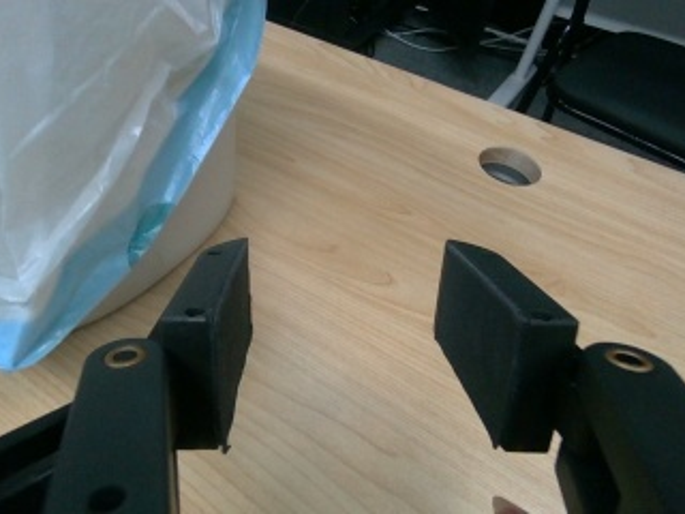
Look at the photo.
Q: What distance separates the spot at pixel [551, 476] from the camera?
A: Roughly 0.229m
Q: quick q: the spot at pixel [7, 352] farther from cam than the spot at pixel [437, 86]? (yes/no)
A: No
Q: i need the depth for the spot at pixel [294, 448]
A: Roughly 0.219m
Q: Depth-wise, the spot at pixel [219, 333] or the spot at pixel [277, 487]: which comes first?
A: The spot at pixel [219, 333]
Q: Say the depth of the spot at pixel [379, 31].
A: Roughly 1.867m
Q: How far is it from the spot at pixel [551, 476] over to the spot at pixel [277, 487]?
A: Roughly 0.129m
Q: Roughly how far is the spot at pixel [219, 333] from the spot at pixel [437, 86] in the actual scene?
A: Roughly 0.445m
